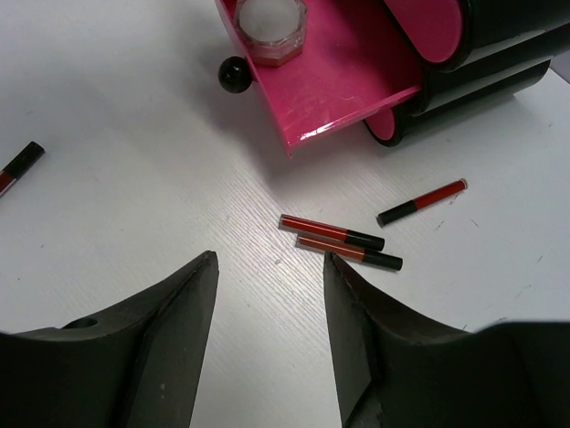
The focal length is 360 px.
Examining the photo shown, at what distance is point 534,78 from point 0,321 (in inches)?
22.35

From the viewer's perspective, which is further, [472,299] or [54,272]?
[472,299]

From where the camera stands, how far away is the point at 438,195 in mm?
370

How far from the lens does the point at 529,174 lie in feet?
1.29

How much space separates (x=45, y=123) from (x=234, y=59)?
21.5 centimetres

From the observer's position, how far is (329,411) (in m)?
0.31

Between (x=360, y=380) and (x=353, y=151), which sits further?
(x=353, y=151)

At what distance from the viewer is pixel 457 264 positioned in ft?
1.17

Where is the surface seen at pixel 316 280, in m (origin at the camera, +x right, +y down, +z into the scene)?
(0.030, 0.063, 0.341)

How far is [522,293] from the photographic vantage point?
1.159ft

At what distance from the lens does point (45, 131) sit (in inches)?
14.28

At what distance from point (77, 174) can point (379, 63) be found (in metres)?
0.31

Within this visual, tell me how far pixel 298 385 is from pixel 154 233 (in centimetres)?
19.2

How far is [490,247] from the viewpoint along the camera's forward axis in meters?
0.36

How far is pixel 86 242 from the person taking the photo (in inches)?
13.11

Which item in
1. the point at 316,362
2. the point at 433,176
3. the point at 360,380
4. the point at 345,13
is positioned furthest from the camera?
the point at 433,176

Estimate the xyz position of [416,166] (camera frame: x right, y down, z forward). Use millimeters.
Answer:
(142, -51, 386)

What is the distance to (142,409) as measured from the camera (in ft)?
0.24

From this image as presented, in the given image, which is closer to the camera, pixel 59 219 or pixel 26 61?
pixel 59 219

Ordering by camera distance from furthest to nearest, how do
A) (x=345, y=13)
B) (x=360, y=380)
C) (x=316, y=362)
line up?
(x=345, y=13) > (x=316, y=362) > (x=360, y=380)

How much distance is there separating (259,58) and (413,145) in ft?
0.62

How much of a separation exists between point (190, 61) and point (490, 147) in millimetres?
350

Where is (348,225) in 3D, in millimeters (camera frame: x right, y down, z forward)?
(64, 12, 360)
